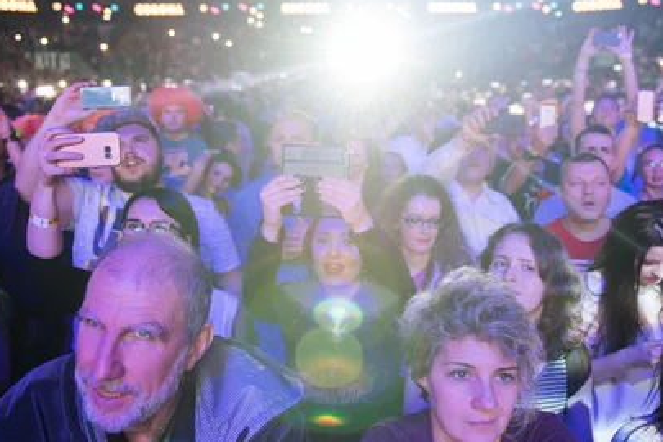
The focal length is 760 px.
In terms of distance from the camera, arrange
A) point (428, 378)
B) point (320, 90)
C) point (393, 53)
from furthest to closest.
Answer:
point (393, 53) → point (320, 90) → point (428, 378)

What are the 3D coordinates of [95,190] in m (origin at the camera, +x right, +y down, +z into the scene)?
(-1.16, -0.15, 3.76)

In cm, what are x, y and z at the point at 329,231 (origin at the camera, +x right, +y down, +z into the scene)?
(-1, 4, 314)

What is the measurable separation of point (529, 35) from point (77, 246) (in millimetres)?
31434

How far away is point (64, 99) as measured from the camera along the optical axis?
11.1ft

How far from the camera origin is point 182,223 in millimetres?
3152

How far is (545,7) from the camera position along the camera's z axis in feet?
86.1

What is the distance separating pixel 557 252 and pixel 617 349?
0.48 meters

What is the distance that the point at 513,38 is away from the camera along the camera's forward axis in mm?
32691

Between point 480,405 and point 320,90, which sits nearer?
point 480,405

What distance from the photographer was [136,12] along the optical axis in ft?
86.0

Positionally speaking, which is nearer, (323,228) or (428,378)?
(428,378)

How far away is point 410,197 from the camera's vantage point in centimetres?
355

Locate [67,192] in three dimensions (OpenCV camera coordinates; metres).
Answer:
(-1.27, -0.14, 3.68)

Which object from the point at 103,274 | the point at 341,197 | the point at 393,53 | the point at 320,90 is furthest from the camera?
the point at 393,53

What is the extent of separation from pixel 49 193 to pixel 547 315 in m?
2.01

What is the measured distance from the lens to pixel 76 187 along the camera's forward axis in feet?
12.2

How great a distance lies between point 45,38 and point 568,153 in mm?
23223

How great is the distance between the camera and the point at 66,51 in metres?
26.8

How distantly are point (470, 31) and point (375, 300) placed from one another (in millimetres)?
31710

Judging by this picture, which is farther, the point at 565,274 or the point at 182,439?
the point at 565,274

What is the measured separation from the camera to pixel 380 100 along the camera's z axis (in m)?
7.37

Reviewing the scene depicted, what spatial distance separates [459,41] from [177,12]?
42.3 ft
